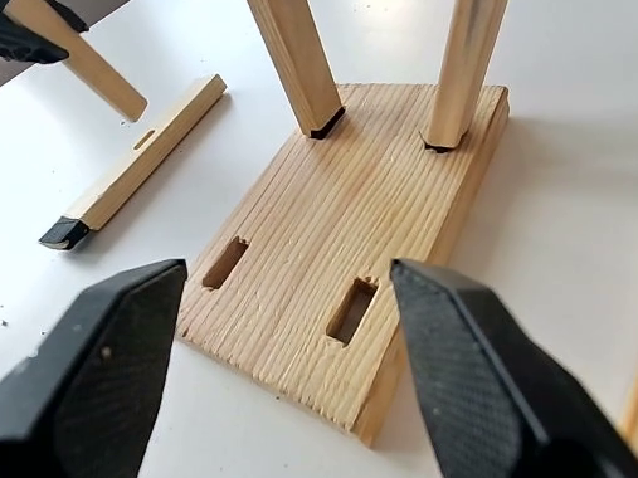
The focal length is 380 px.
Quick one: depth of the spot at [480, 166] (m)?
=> 0.227 m
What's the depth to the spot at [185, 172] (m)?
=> 0.335 m
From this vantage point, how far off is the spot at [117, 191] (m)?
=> 0.323 m
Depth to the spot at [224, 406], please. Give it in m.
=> 0.194 m
